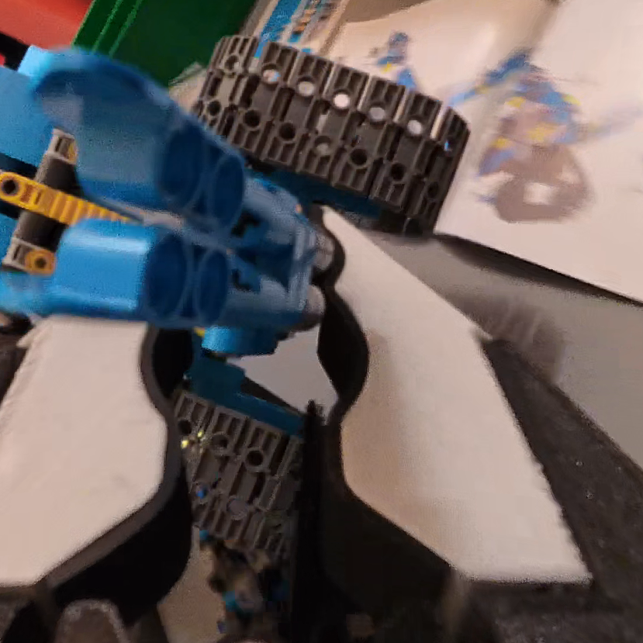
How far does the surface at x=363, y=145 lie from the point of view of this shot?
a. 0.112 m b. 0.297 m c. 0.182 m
c

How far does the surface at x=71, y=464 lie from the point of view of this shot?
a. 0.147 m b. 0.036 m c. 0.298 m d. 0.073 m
d

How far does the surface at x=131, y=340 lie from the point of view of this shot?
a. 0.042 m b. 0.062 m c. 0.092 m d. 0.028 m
c

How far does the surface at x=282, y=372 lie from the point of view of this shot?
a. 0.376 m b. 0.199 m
a

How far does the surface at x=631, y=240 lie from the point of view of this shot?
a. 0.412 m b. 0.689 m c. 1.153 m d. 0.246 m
d

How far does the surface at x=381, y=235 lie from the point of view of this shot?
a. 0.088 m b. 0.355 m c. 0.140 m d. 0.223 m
b

